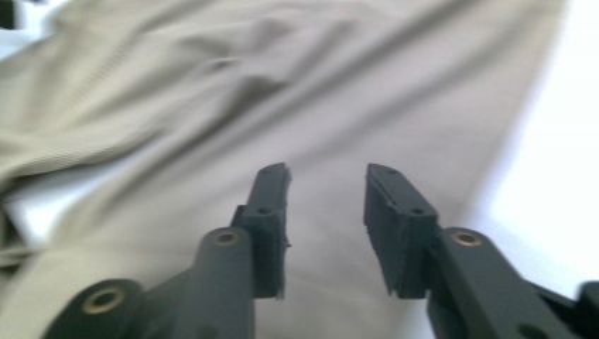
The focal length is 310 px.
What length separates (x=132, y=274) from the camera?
0.435ft

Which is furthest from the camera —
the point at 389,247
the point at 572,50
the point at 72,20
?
the point at 72,20

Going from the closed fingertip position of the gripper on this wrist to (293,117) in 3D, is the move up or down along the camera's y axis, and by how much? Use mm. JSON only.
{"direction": "up", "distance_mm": 37}

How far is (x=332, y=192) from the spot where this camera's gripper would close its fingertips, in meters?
0.042

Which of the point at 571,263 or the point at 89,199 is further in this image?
the point at 89,199

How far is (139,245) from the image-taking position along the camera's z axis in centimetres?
14.7

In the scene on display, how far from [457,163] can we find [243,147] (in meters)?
0.113

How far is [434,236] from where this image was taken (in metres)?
0.072

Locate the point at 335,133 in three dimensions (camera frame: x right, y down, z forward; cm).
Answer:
(2.0, -2.0, 17.2)

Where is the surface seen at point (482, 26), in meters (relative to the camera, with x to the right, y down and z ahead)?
(0.120, -0.094, 0.200)

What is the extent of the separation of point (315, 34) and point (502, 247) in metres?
0.169

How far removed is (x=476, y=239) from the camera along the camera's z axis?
0.225 ft

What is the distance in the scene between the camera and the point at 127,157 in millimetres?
180

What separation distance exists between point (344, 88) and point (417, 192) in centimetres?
11.9

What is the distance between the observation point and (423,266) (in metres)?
0.073

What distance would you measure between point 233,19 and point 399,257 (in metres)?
0.224

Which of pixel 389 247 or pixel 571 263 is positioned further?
pixel 571 263

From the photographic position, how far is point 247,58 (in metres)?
0.211

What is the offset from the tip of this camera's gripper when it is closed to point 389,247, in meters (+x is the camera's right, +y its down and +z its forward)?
(0.014, 0.014, -0.034)

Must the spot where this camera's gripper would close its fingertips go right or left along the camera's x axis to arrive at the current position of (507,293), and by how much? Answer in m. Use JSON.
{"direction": "right", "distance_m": 0.027}

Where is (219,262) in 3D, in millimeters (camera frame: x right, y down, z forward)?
(-16, 19, 61)

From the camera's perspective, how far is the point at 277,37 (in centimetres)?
21.7

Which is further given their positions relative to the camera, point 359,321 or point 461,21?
point 461,21

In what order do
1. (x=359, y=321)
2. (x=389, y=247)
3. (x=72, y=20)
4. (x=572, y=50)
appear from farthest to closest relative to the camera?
(x=72, y=20), (x=572, y=50), (x=359, y=321), (x=389, y=247)

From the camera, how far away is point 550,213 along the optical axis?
136 millimetres

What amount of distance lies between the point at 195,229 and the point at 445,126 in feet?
0.464

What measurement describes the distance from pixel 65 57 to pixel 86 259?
0.594 ft
